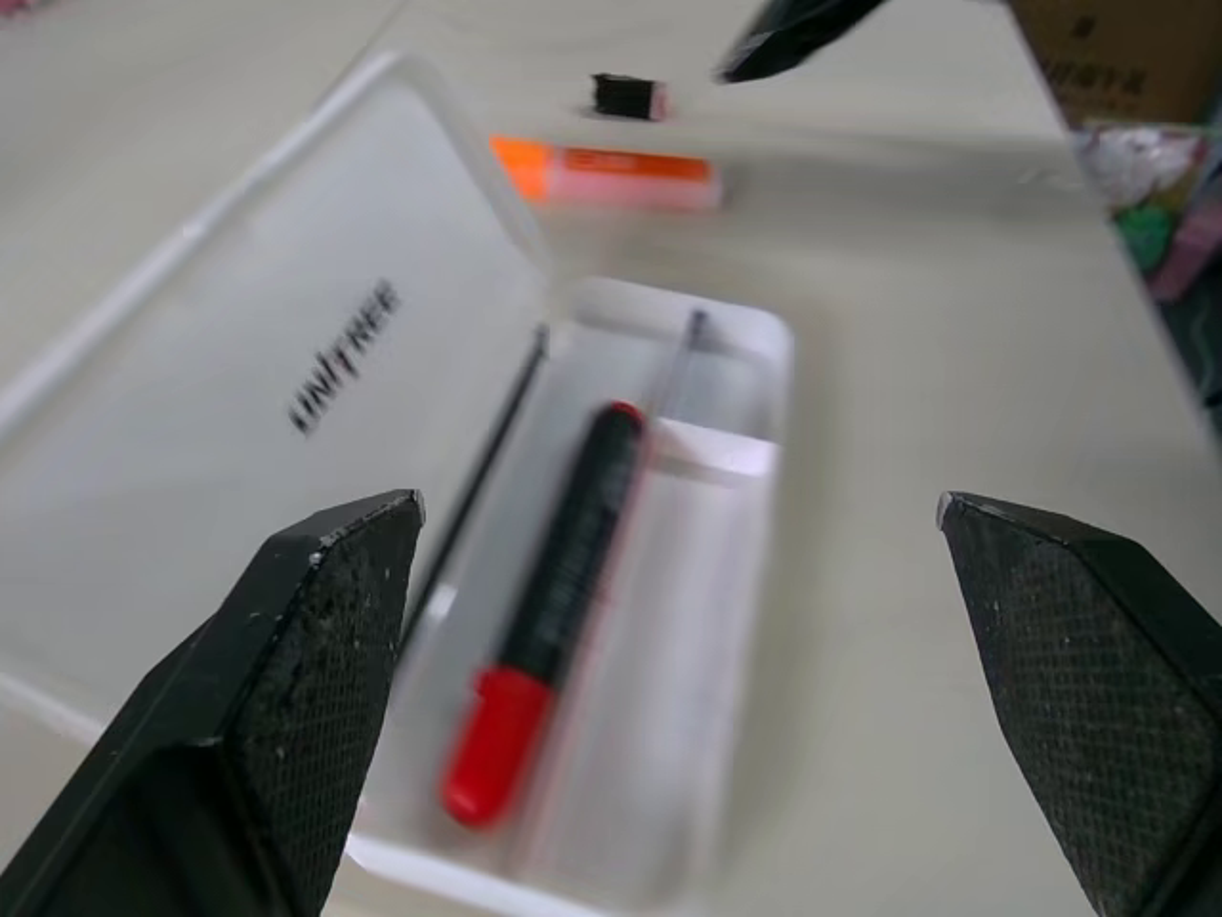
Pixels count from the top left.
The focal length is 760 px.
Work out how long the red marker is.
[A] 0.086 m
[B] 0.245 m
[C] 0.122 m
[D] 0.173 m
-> [C] 0.122 m
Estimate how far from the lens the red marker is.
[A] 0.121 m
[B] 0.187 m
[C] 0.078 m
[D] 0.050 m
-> [B] 0.187 m
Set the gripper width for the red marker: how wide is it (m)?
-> 0.017 m.
